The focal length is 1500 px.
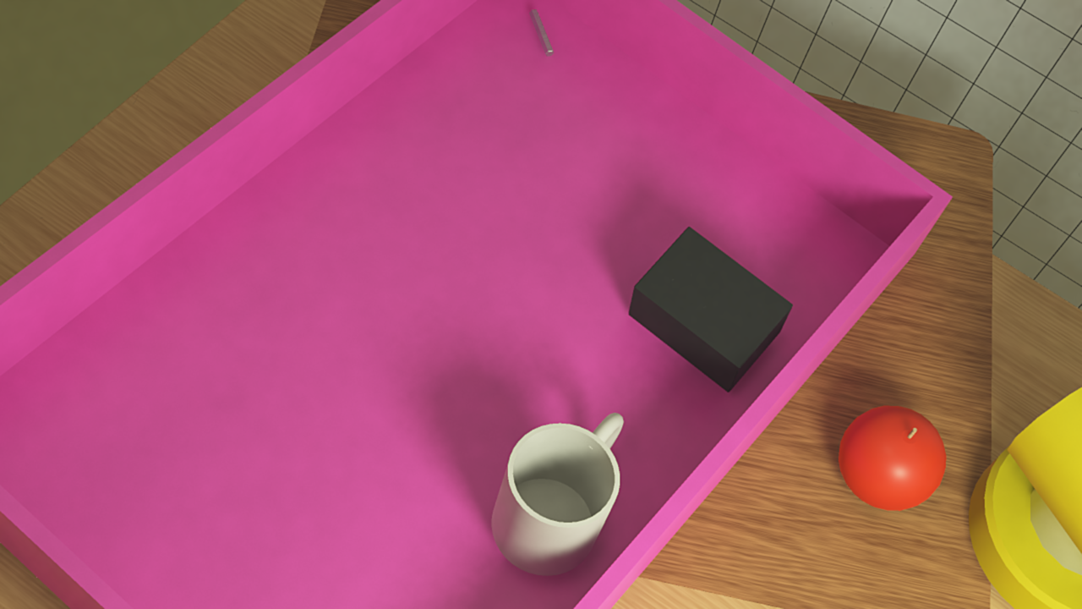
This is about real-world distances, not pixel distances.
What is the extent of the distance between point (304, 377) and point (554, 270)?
196 mm

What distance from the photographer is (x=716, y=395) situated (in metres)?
1.035

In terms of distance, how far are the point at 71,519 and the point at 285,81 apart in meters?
0.325

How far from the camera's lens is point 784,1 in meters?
1.417

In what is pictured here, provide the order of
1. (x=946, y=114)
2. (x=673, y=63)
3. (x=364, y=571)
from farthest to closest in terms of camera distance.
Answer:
1. (x=946, y=114)
2. (x=673, y=63)
3. (x=364, y=571)

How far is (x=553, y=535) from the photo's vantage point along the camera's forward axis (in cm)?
89.2

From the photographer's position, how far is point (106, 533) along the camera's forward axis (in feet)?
3.011

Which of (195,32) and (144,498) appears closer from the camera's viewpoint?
(144,498)

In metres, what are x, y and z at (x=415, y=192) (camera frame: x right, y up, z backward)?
(-0.091, 0.081, -1.084)

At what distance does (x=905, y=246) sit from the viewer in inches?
40.77

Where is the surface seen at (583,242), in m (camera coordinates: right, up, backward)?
(0.031, 0.045, -1.084)

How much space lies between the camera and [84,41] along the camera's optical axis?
2159 mm

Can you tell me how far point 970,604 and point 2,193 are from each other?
58.00 inches

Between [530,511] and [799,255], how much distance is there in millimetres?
338

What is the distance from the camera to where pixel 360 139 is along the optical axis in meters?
1.101

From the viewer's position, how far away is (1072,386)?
1.088 meters
